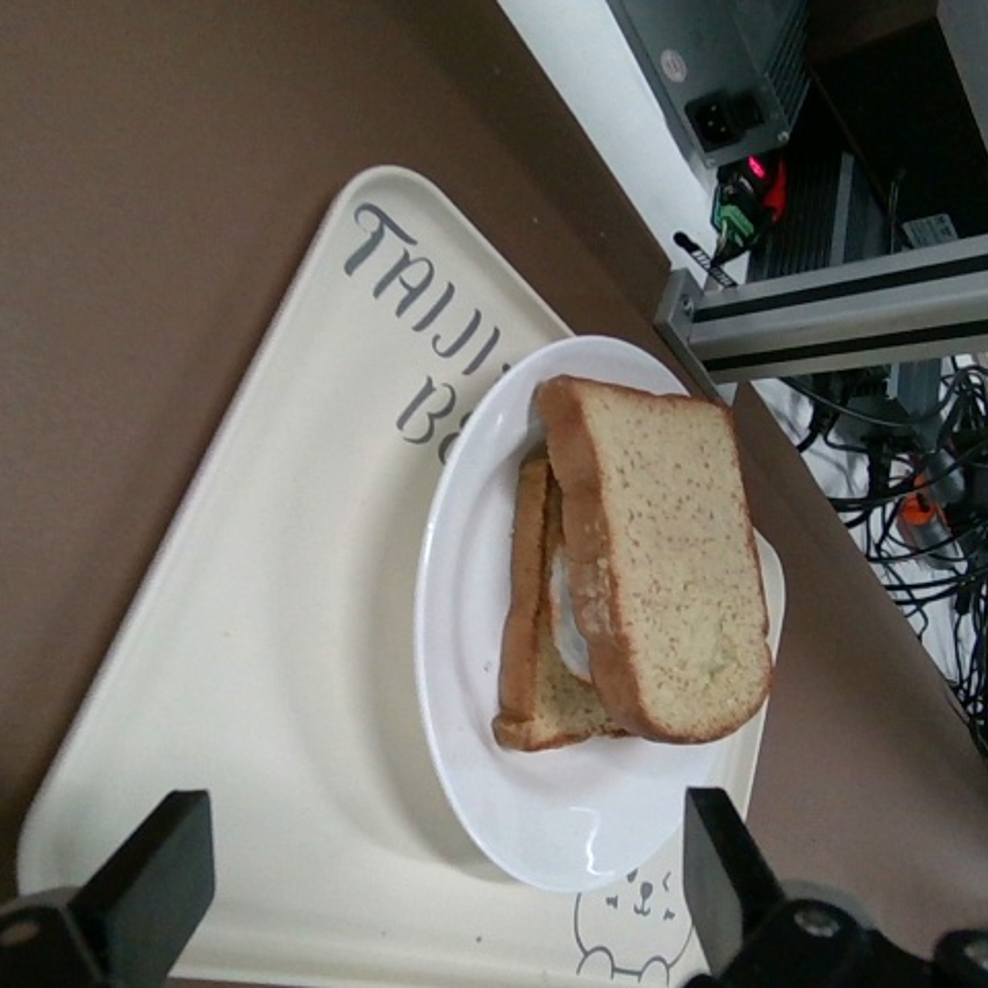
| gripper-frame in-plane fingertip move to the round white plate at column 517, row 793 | right by 0.7in / down by 3.0in |
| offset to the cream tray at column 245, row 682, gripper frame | left by 2.7in / up by 0.0in / forward by 3.1in |
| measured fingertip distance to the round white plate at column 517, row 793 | 7.2in |
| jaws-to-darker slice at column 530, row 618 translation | right by 0.9in / up by 0.1in / forward by 6.2in |
